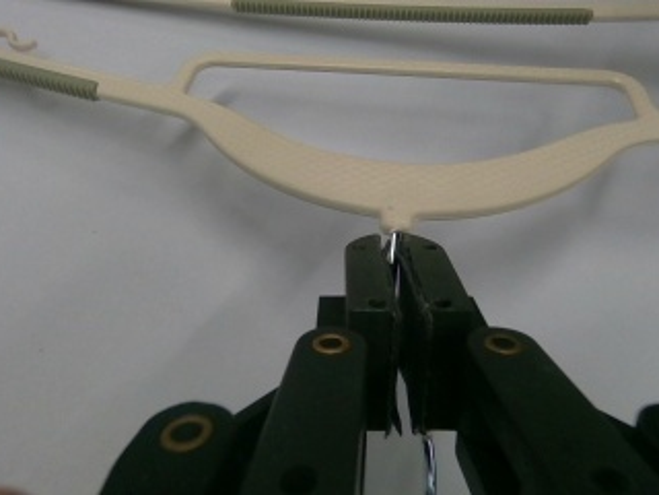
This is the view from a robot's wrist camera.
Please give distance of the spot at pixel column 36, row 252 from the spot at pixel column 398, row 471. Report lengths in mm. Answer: 123 millimeters
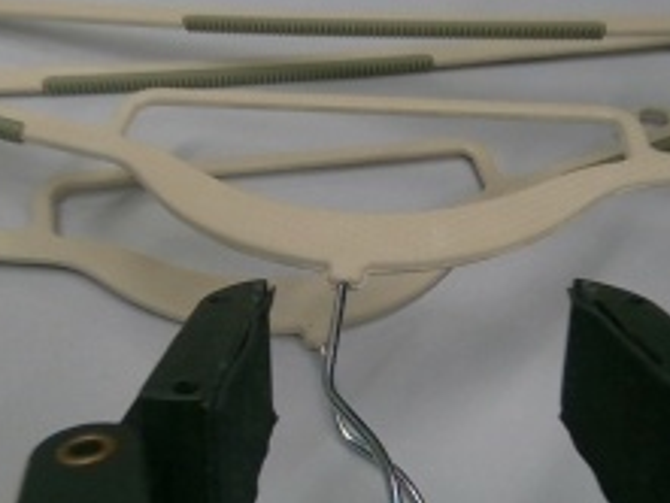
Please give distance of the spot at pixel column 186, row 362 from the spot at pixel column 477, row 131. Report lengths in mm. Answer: 198 millimeters
